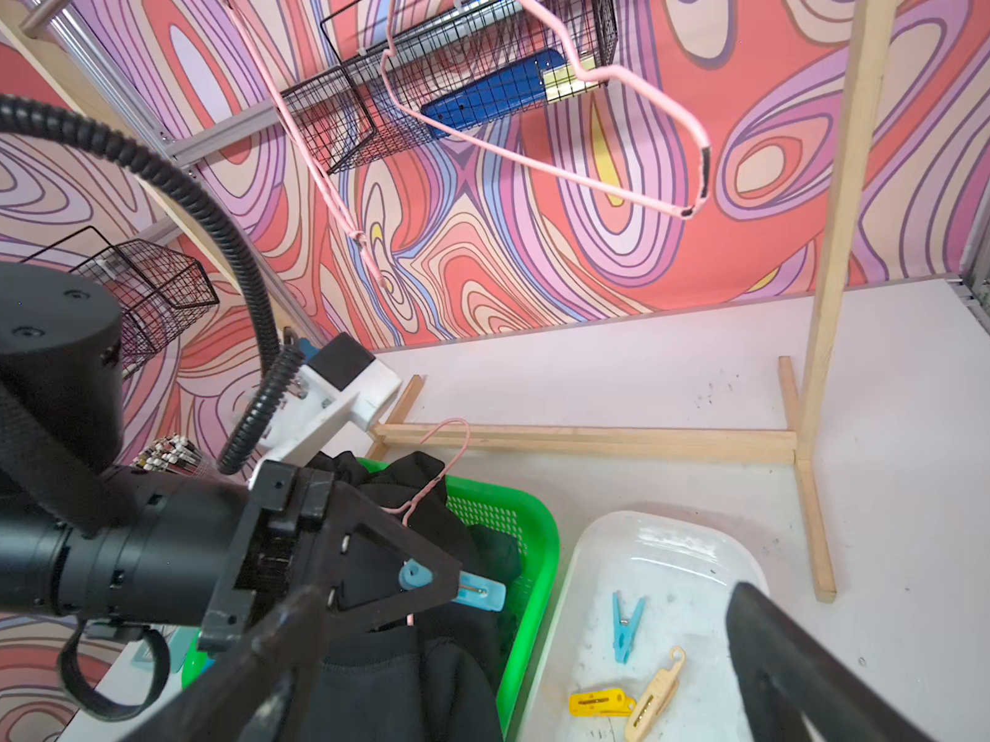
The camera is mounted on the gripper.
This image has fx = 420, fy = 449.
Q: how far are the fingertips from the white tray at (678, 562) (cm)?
About 38.4 centimetres

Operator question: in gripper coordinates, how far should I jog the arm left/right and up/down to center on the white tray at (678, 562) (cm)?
Right by 15.1 centimetres, down by 26.4 centimetres

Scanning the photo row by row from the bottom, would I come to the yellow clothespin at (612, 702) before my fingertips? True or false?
True

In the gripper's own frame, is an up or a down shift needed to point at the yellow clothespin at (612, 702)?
Down

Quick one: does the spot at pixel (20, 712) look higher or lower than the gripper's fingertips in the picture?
Lower

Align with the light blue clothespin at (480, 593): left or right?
Left

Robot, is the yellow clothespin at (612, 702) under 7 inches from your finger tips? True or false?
False

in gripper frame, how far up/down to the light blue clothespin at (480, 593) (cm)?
Down by 12.1 centimetres

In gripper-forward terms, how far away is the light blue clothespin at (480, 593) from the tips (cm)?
About 9.4 centimetres

